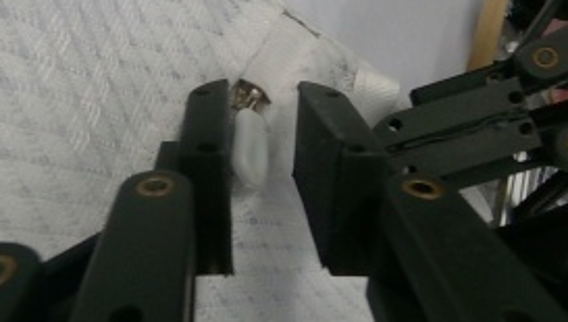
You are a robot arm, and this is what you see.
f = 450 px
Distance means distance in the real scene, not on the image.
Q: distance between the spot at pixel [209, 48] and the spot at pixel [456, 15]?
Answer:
Around 13 cm.
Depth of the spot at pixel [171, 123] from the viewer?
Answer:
Around 10 cm.
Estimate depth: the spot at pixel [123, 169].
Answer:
Around 10 cm.
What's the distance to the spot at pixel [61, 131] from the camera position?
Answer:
Around 9 cm.
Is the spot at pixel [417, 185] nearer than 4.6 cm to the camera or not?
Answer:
No.
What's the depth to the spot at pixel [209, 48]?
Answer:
Around 12 cm.
